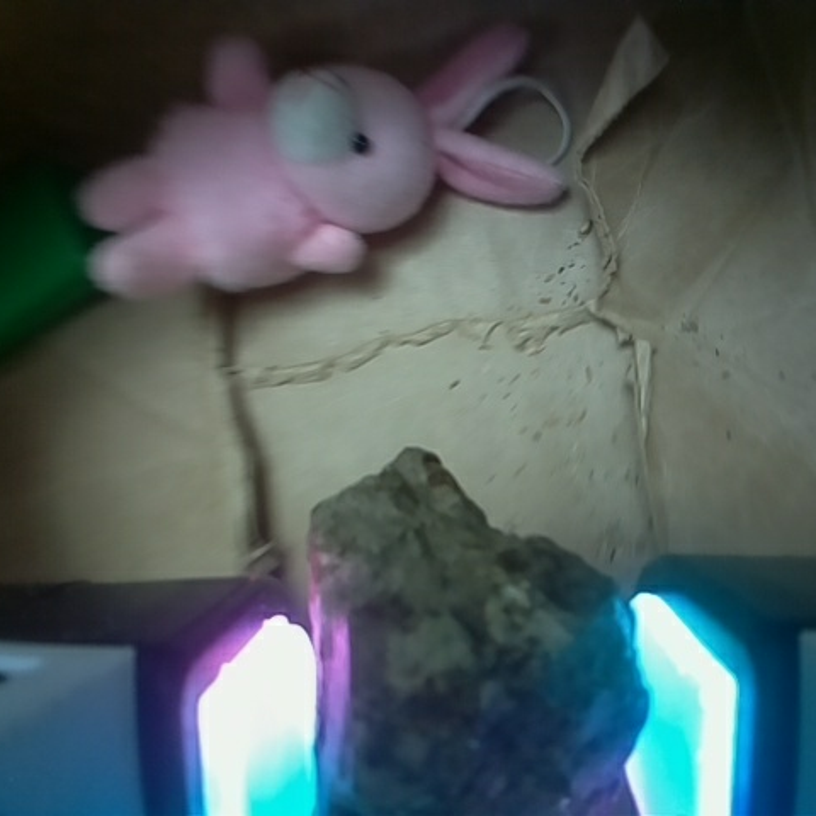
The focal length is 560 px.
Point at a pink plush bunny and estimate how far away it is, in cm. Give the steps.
Pixel: (260, 186)
Edges: (80, 192), (470, 123)
Apparent size = sqrt((470 - 80)^2 + (192 - 123)^2) = 396 px
Actual size ≈ 9.2 cm
Depth = focal length * actual size / apparent size = 560 * 9.2 / 396 = 13.0 cm
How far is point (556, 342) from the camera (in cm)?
14.8
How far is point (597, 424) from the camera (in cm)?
14.7
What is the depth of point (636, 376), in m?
0.145
